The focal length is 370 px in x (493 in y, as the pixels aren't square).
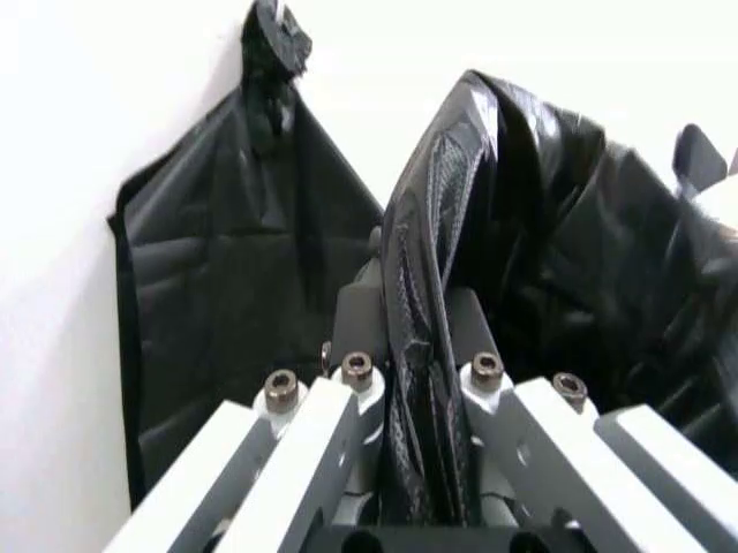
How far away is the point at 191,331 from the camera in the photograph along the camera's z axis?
353 mm

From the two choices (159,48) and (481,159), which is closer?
(481,159)

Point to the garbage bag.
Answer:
(554,218)

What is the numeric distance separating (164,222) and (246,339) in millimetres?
128

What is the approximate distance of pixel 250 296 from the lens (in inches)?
15.98

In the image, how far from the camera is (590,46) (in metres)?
0.962

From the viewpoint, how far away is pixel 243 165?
385mm

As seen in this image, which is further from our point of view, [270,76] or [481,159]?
[270,76]

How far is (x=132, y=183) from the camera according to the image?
1.090ft

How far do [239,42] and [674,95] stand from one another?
1560 millimetres

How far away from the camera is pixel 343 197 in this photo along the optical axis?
440mm

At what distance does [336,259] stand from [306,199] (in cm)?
6.3

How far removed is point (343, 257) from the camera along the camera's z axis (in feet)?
1.468

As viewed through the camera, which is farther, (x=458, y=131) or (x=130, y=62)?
(x=130, y=62)

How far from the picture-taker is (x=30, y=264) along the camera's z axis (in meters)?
0.299

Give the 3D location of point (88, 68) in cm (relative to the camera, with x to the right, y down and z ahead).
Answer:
(-23.3, -13.2, 31.1)

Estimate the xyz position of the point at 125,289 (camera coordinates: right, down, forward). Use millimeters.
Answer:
(-217, 8, 335)

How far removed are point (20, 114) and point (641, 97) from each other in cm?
153.5
